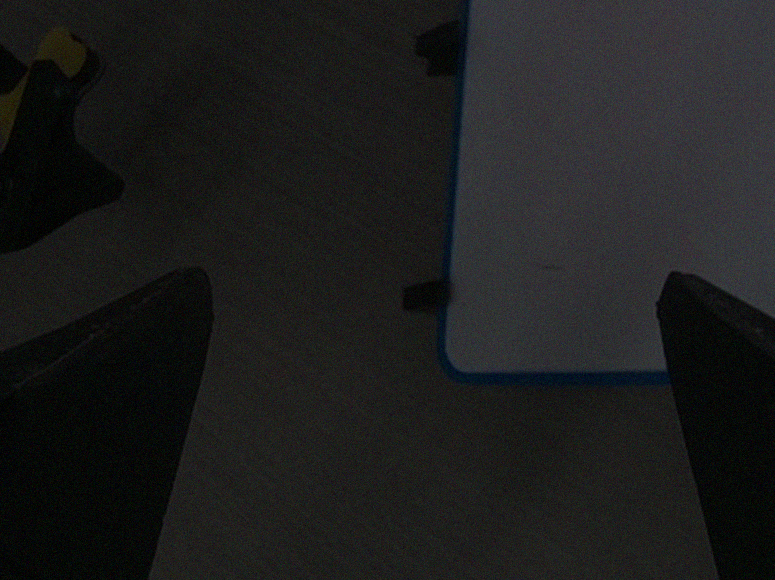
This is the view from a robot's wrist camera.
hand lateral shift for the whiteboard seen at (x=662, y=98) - 4 inches right
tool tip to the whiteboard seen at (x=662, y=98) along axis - 7 inches
